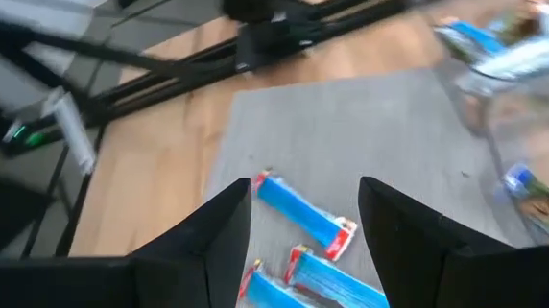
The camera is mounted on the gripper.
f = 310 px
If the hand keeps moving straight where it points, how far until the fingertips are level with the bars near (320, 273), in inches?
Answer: 5.3 inches from the fingertips.
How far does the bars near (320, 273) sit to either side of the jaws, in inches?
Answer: Close to 1.3 inches right.
